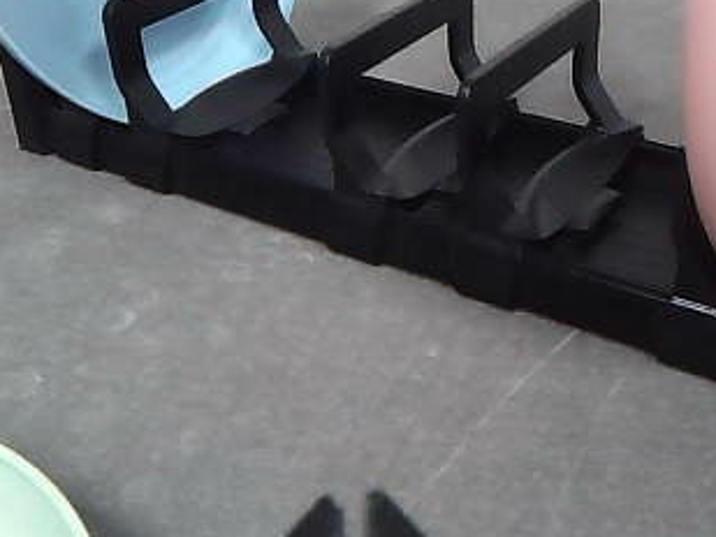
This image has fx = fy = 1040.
- What's the depth of the dish rack at (561, 225) in this frame?
- approximately 386 mm
- is the camera less than 700 mm away from the spot at pixel (79, 260)
Return a boolean.
- true
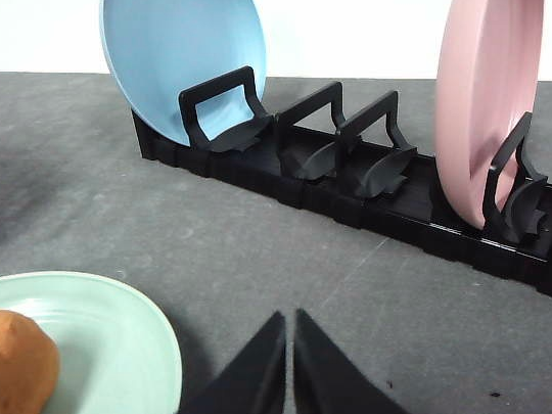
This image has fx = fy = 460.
- What's the depth of the black dish rack at (361, 190) in this frame?
- approximately 363 mm
- is the camera less than 800 mm away from the spot at pixel (498, 87)
Return a boolean.
- true
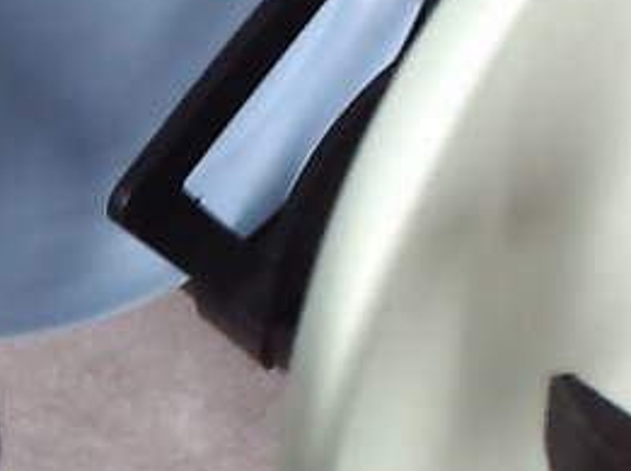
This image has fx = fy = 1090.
- What's the depth of the spot at pixel (134, 47) in this frame?
- approximately 255 mm
- is the camera less than 200 mm away from the spot at pixel (223, 221)
Return a boolean.
- false
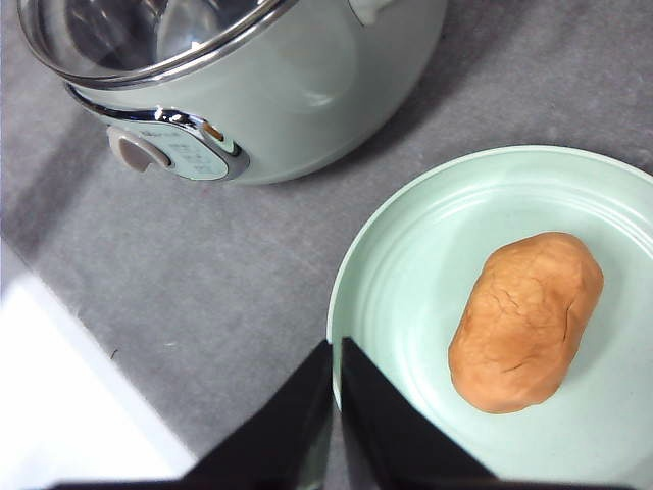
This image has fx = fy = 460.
- What's the depth of the steamer at (296, 92) in this frame?
- approximately 237 mm
- is the camera less than 100 mm away from the potato at (525, 322)
Return a boolean.
- false
